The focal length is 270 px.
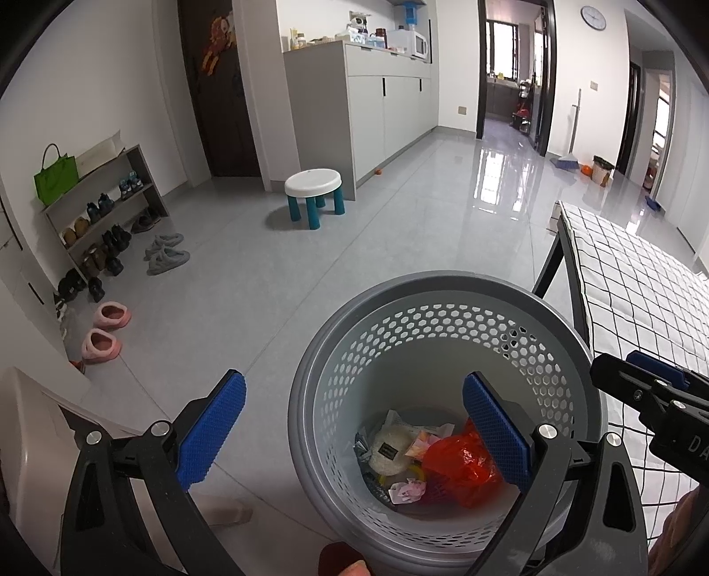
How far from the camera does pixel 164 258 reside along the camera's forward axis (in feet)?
3.473

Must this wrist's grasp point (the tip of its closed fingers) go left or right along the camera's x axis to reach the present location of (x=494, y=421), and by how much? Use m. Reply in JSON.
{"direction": "right", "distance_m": 0.047}

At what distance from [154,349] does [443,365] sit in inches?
37.64

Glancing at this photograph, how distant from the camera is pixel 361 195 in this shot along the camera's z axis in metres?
1.405

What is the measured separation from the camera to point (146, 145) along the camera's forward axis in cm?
136.1

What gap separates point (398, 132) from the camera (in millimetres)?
1632

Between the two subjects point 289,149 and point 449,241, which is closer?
point 449,241

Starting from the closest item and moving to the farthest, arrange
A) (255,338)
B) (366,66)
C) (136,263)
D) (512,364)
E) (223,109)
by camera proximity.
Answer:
(512,364) < (255,338) < (366,66) < (136,263) < (223,109)

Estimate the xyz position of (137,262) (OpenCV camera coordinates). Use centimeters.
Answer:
(-125.5, -19.9, 118.5)

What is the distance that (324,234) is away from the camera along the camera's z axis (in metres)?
1.165

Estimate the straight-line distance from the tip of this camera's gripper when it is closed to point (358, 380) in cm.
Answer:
16.6

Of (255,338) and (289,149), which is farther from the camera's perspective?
(289,149)

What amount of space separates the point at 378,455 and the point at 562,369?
0.252m

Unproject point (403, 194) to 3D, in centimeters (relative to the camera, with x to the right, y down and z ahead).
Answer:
(26.6, -56.3, 140.7)

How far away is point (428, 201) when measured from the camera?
1.336 metres

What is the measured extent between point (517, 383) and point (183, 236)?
5.339ft

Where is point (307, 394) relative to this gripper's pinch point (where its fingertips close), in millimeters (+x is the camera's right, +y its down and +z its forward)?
(-34, 35, 54)

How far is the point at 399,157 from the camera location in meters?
1.848

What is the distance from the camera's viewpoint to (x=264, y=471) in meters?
0.523

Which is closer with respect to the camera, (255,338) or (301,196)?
(255,338)

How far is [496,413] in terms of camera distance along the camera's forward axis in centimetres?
7.6

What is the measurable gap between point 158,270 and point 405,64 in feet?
6.470

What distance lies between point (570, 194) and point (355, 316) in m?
2.304

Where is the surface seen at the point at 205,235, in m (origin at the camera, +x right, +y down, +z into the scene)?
(-0.801, -0.330, 1.271)

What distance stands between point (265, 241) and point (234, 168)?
3.840 feet

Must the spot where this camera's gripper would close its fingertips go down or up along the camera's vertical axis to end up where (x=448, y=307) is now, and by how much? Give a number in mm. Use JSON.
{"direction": "up", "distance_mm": 23}

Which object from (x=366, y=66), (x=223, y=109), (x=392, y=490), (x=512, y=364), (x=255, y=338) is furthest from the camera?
(x=223, y=109)
